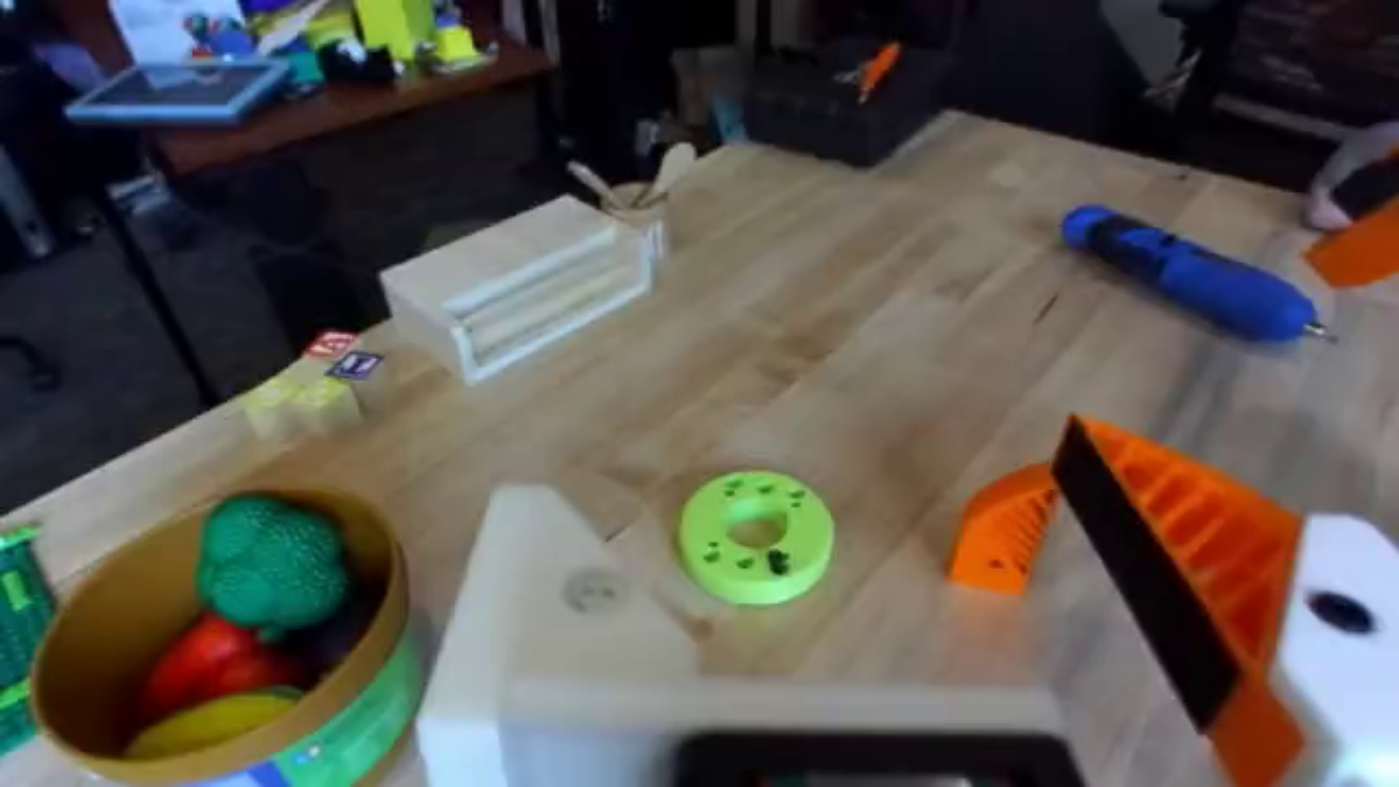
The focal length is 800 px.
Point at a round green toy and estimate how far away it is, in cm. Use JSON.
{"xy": [755, 521], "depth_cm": 47.5}
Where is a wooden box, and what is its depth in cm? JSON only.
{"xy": [497, 294], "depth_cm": 60.2}
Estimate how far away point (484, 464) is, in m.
0.53
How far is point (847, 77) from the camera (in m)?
0.88
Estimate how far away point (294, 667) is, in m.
0.36
